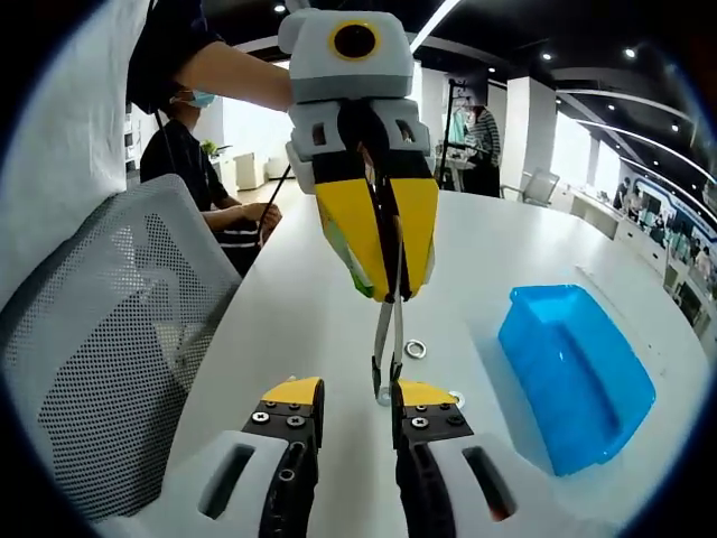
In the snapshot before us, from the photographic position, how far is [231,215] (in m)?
0.707

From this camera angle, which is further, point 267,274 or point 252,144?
point 252,144

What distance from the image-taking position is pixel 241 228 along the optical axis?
2.517 feet

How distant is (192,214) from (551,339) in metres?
0.354

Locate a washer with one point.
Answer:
(385, 395)

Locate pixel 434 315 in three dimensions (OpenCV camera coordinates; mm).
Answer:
(73, 40, 222)

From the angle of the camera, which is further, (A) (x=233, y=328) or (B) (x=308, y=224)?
(B) (x=308, y=224)

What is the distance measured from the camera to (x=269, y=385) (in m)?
0.153

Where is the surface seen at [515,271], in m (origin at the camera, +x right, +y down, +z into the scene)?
(0.231, -0.004, 0.296)

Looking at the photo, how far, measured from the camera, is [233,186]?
307.1 cm

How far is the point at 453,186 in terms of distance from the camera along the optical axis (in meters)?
2.124

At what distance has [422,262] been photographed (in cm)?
7.9

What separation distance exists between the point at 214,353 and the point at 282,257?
167 mm

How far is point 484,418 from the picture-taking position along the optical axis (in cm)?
12.9

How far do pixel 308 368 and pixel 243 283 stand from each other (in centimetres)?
14.4

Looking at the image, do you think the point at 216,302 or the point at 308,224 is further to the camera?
the point at 308,224

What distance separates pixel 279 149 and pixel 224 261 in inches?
174.93

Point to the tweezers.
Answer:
(382,332)

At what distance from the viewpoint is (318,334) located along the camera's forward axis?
199 mm
